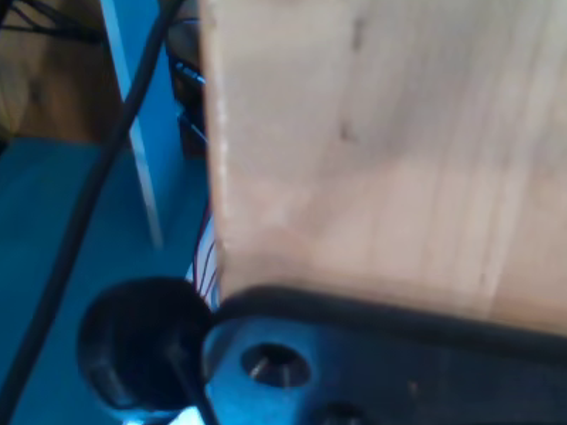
Pixel (454,322) sits 13.7 centimetres from the camera.
Between pixel (236,369) and pixel (260,89), the object deeper in the scene is pixel (236,369).
Of the pair pixel (250,420) and pixel (260,4), the one farther out is pixel (250,420).
The distance between the lens and pixel (342,122) is 11.6 centimetres.
